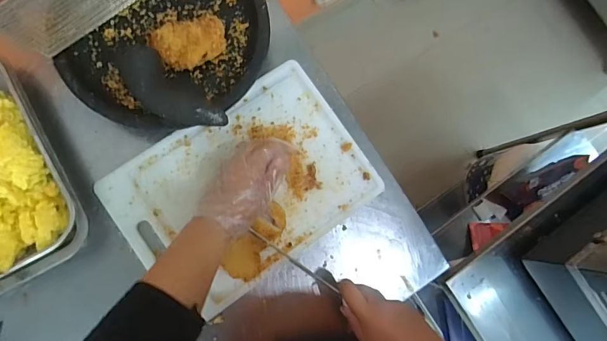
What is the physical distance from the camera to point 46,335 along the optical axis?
1.751 feet

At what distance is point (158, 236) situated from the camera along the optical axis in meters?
0.554

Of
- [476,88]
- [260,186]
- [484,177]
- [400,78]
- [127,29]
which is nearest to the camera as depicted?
[260,186]

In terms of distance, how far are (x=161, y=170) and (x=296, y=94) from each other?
0.733ft

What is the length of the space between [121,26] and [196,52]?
117 mm

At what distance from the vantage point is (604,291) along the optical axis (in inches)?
18.96

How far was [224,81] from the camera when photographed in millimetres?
562

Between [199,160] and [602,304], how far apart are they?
552 mm

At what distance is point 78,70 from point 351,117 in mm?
381

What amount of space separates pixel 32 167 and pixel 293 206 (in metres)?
0.341

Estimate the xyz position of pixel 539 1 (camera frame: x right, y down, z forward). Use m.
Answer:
(1.022, -0.732, 1.742)

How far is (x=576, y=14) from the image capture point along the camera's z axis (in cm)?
167.6

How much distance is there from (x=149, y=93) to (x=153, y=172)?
0.120 m

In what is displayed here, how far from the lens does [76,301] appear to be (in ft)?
1.778

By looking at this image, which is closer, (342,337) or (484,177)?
(342,337)

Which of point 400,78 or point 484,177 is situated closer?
point 484,177

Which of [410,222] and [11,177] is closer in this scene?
[11,177]

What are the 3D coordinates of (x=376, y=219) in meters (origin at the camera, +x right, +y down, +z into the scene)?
(0.109, 0.073, 0.602)

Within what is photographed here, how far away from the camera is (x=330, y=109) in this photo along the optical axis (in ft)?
1.991

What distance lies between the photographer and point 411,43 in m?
1.668

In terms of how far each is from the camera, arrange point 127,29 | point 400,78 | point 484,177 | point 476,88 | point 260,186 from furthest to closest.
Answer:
point 400,78, point 476,88, point 484,177, point 127,29, point 260,186

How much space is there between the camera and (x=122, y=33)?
0.560 m

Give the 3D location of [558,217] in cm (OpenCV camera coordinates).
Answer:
(41.4, 7.7, 65.2)
